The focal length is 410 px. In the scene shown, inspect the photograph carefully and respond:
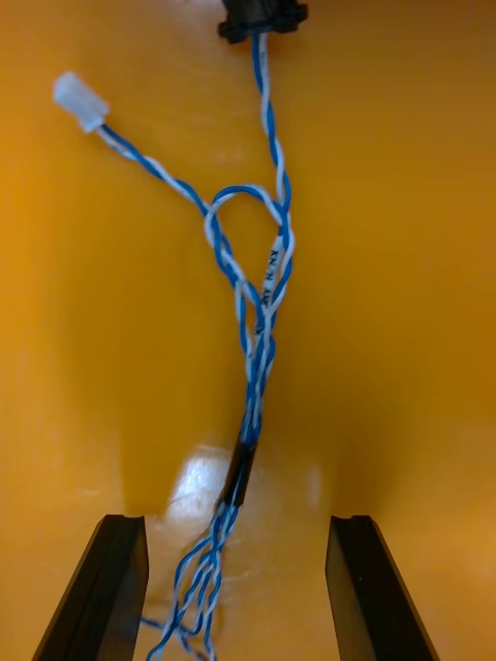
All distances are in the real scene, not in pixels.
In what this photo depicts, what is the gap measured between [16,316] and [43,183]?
0.101 feet

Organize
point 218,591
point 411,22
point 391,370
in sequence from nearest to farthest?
point 411,22 < point 391,370 < point 218,591

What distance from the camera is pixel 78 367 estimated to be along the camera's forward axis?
0.096 m

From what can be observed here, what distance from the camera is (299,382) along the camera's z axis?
0.095 m

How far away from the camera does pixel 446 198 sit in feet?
0.265

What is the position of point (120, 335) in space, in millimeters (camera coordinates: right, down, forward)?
(-27, 1, 93)

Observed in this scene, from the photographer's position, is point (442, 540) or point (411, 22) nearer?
point (411, 22)

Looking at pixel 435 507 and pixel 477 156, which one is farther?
pixel 435 507

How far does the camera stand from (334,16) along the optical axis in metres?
0.072

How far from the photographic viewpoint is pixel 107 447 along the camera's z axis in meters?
0.103

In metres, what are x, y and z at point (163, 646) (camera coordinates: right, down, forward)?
(-0.023, 0.096, 0.122)

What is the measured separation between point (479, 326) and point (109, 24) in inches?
3.77

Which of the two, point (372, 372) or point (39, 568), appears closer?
point (372, 372)

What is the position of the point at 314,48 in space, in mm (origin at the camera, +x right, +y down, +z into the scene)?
(14, -52, 74)

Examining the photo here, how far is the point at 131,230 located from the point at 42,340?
34 millimetres

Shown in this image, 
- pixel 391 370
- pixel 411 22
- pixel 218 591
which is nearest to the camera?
pixel 411 22

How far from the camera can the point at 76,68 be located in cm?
7.6

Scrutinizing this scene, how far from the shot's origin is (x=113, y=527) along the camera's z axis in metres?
0.099

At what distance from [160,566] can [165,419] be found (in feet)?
0.159

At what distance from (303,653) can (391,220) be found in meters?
0.131

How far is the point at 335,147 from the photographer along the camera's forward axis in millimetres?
79

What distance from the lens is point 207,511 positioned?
0.354ft

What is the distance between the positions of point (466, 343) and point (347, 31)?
0.220 feet
